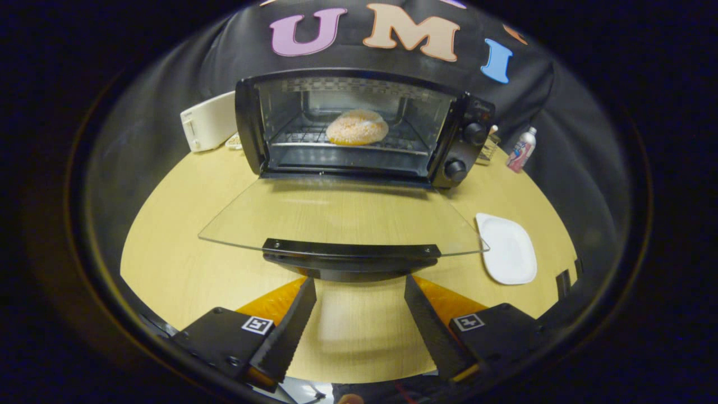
> What depth would a depth sensor at the camera report for the point at (257, 113)? Report lengths in meters.
Approximately 0.169 meters
> What's the distance to the black toaster oven at (462, 150) from the camera position? Report lengths in meters.
Approximately 0.217 meters
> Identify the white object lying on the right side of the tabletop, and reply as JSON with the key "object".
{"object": "white plate"}
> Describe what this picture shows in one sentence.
A fisheye view shows a two-fingered gripper in front of an open black toaster oven with a bread-like item inside, on a light wooden table with a white plate to the right and colourful letters on a dark backdrop behind.
> Find out if the white plate at (507, 249) is farther than 0.16 meters from the camera
Yes
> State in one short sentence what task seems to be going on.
A gripper seems to be putting food into or taking it out of an open appliance.
> What's the range from the camera to the point at (333, 220)? Report lengths in meters.
Approximately 0.237 meters
